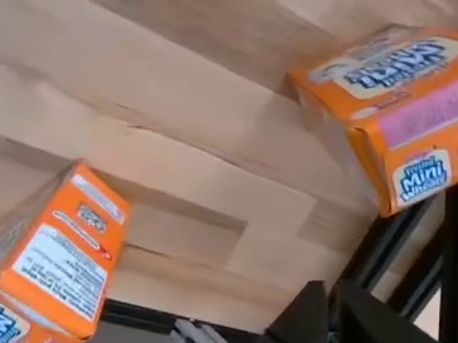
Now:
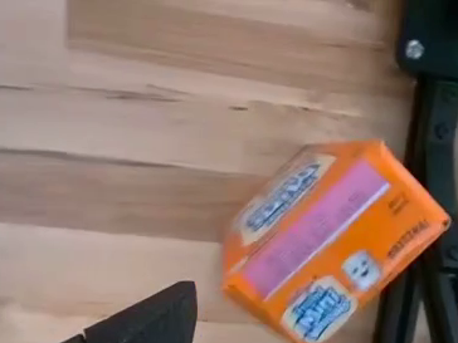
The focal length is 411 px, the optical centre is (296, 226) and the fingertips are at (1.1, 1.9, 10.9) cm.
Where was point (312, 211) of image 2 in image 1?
[455, 86]
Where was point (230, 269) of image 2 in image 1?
[352, 114]
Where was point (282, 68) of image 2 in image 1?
out of view
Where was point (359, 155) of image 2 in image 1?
out of view
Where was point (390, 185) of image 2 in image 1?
out of view
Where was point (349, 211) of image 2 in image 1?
out of view
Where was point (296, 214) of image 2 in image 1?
[430, 84]
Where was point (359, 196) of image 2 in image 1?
out of view
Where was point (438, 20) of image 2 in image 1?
out of view
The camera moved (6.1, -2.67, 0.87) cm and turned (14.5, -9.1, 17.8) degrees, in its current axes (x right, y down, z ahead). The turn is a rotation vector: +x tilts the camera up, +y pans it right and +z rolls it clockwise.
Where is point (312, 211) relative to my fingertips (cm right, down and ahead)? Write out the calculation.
Match in image 1: (455, 86)
Lens distortion: small
With the camera's turn undone = (455, 86) rotated by (-14.5, 9.1, -17.8) degrees = (485, 137)
Parallax in x = 485 − 312 = 173 px
Pixels from centre = 485 − 296 = 189 px
Depth = (focal length × move right − pixels from centre × move ahead) ÷ parallax = (411 × 6.1 − 189 × 0.87) ÷ 173 = (2507.1 − 164.43) ÷ 173 = 2342.67 ÷ 173 = 13.5 cm
Right of the camera = (x − centre x) × depth ÷ focal length = (312 − 296) × 13.5 ÷ 411 = 0.5 cm
Down from the camera = (y − centre y) × depth ÷ focal length = (211 − 226) × 13.5 ÷ 411 = -0.5 cm
From the fingertips = (right, down, depth) − fingertips = (0.5, -0.5, 13.5) − (1.1, 1.9, 10.9) = (-0.6, -2.4, 2.6) cm
Would the fingertips close on that exact spot? no
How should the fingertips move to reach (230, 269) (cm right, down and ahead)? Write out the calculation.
Match in image 1: (352, 114)
Lens distortion: small
With the camera's turn undone = (352, 114) rotated by (-14.5, 9.1, -17.8) degrees = (395, 196)
Parallax in x = 395 − 230 = 165 px
Pixels from centre = 395 − 296 = 99 px
Depth = (focal length × move right − pixels from centre × move ahead) ÷ parallax = (411 × 6.1 − 99 × 0.87) ÷ 165 = (2507.1 − 86.13) ÷ 165 = 2420.97 ÷ 165 = 14.7 cm
Right of the camera = (x − centre x) × depth ÷ focal length = (230 − 296) × 14.7 ÷ 411 = -2.4 cm
Down from the camera = (y − centre y) × depth ÷ focal length = (269 − 226) × 14.7 ÷ 411 = 1.5 cm
From the fingertips = (right, down, depth) − fingertips = (-2.4, 1.5, 14.7) − (1.1, 1.9, 10.9) = (-3.5, -0.4, 3.8) cm
Would the fingertips close on that exact spot? no
